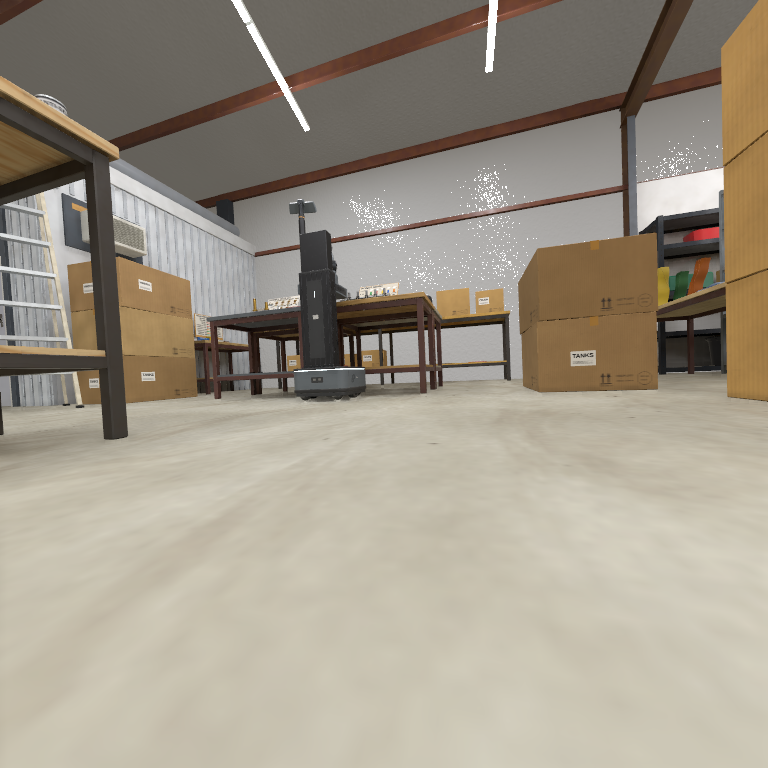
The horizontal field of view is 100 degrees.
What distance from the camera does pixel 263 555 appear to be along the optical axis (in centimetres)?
32.7

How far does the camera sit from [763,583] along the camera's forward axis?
25.4 cm

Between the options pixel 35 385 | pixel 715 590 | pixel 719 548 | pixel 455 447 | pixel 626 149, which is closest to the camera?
pixel 715 590

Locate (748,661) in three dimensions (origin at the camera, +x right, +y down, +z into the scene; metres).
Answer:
(0.214, 0.163, 0.189)

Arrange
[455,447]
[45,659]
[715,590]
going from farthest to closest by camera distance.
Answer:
[455,447] → [715,590] → [45,659]

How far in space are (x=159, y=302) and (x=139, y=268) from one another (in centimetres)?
38.8

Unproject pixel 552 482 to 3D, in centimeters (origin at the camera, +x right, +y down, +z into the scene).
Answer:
(26.0, 15.2, 49.6)

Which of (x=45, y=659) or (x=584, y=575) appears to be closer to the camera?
(x=45, y=659)

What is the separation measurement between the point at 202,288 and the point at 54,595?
20.420 ft

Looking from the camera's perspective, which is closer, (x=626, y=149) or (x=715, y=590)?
(x=715, y=590)

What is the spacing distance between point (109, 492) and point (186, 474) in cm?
11.6

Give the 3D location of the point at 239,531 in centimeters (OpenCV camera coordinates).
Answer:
(-17.1, 17.5, 38.2)

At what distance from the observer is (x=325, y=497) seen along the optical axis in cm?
47.7

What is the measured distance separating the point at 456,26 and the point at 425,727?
6020 millimetres

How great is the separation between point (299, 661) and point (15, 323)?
549.0cm

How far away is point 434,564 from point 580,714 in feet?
0.474

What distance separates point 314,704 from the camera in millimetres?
176

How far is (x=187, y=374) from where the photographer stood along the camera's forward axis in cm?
402.8

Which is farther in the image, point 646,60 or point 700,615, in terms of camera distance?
point 646,60

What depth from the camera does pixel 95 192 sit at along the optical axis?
105.6 centimetres

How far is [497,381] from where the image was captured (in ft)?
15.316

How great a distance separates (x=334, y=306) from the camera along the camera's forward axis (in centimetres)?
247.1

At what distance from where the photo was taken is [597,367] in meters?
2.158
